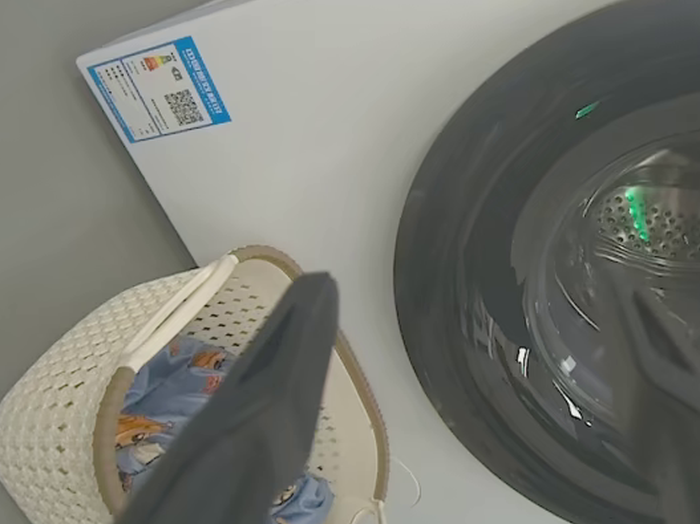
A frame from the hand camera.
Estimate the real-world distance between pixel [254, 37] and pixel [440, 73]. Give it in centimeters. 12.7
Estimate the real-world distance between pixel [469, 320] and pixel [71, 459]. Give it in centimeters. 25.2
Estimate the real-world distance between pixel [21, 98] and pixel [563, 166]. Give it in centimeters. 37.8
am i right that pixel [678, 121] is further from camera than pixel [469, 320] no
